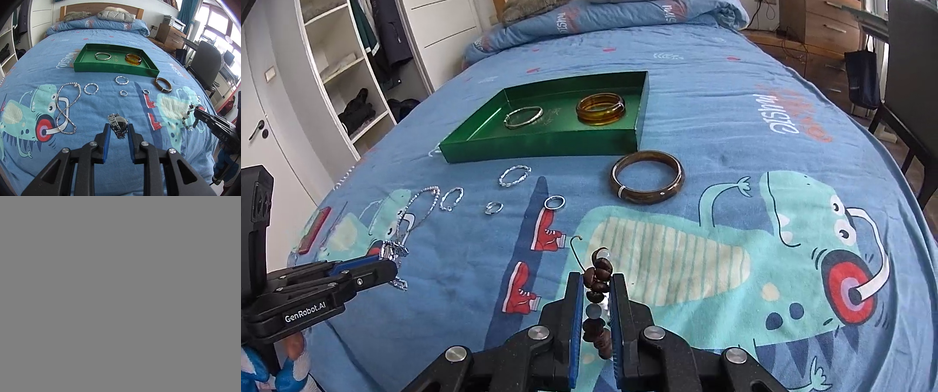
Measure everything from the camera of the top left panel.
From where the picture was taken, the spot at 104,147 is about 7 cm away.
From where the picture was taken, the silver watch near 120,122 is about 12 cm away.
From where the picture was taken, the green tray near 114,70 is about 29 cm away.
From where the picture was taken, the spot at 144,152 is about 7 cm away.
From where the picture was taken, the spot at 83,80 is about 25 cm away.
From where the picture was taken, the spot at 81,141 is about 16 cm away.
